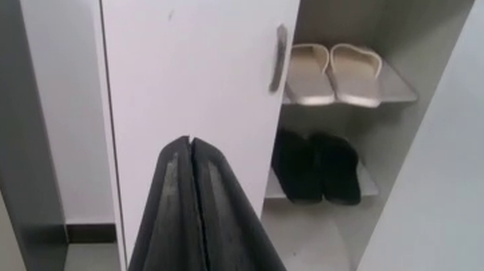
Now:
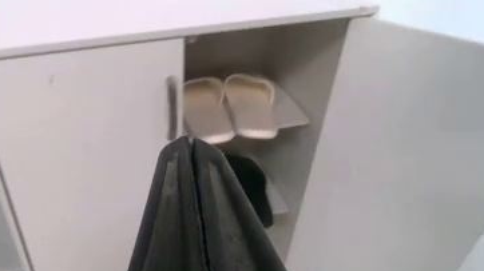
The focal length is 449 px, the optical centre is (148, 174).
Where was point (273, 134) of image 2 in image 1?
[376, 104]
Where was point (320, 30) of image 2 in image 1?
out of view
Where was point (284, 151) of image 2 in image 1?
[381, 131]
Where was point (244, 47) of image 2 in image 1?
[354, 22]
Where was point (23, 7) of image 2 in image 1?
out of view
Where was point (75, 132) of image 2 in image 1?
[183, 72]
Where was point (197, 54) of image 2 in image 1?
[304, 24]
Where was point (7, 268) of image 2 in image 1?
[89, 218]
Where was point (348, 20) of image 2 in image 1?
out of view
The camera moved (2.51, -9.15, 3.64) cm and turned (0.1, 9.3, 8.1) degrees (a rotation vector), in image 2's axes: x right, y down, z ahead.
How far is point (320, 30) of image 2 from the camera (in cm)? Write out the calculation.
In image 1: out of view, so can't triangulate
Depth by eye ≈ 69.6 cm
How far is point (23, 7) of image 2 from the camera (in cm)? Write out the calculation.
In image 1: out of view, so can't triangulate
Depth by eye ≈ 64.0 cm
